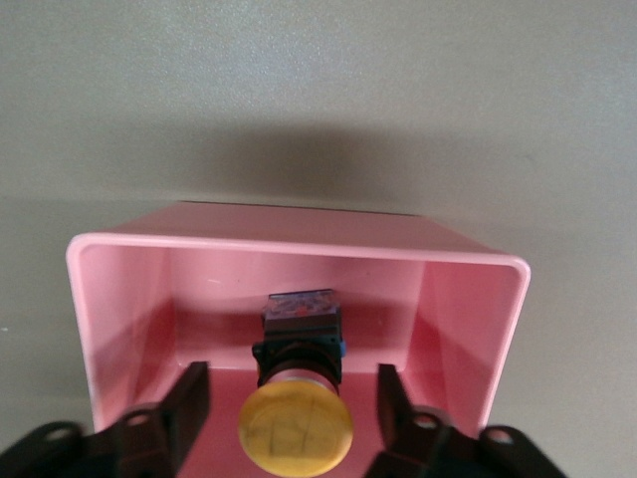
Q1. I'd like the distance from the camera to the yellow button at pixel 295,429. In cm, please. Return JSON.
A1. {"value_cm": 12.3}

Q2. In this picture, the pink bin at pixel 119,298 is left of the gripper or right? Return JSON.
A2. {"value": "left"}

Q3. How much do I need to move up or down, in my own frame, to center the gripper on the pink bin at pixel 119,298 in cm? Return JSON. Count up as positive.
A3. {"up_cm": 4.2}

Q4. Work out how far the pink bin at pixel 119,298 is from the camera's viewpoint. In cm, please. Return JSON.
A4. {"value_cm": 13.7}

